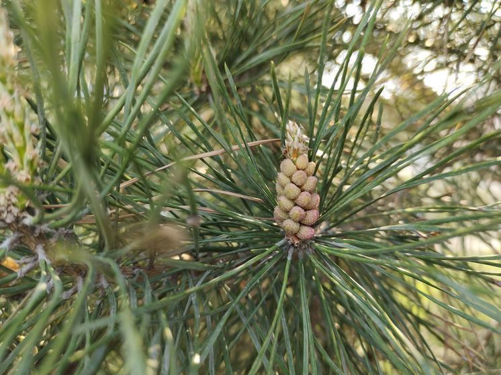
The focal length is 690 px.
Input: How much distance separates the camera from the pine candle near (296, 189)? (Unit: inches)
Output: Around 9.5 inches.
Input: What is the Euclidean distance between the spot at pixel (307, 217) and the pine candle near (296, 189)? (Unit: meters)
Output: Around 0.011 meters.
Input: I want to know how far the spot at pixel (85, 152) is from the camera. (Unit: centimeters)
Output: Around 16.7 centimeters.
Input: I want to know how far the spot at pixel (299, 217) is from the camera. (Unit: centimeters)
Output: Around 24.2 centimeters.
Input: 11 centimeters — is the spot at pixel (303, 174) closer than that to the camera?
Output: No.
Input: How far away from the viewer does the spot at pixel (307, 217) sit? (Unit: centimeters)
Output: Around 24.4 centimeters.
